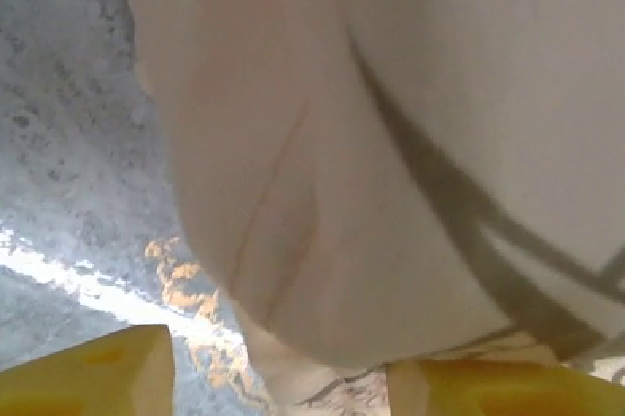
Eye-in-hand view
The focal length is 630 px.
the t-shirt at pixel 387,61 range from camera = 5.8 cm.
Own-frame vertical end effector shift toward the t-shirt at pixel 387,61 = Up.
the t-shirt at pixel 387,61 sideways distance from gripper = Right by 1.0 cm.
